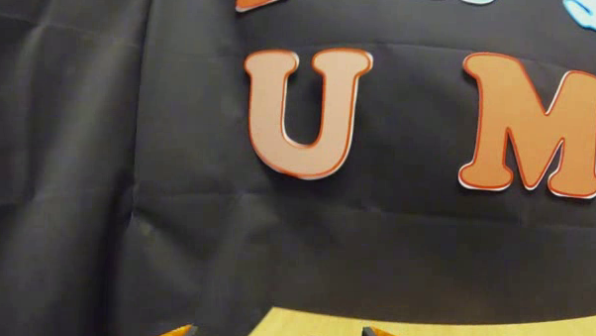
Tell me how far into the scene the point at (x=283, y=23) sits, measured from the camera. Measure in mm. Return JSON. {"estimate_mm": 613}
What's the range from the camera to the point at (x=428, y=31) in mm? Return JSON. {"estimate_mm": 533}
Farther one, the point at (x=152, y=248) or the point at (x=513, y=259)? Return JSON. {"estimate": "point at (x=152, y=248)"}
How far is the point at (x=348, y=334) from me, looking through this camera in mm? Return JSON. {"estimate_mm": 664}
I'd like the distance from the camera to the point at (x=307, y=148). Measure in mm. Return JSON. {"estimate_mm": 642}
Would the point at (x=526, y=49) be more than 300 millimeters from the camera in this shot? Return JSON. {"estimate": true}
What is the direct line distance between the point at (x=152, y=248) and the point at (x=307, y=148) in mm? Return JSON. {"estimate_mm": 512}
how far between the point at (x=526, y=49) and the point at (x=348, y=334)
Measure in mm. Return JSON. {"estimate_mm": 834}
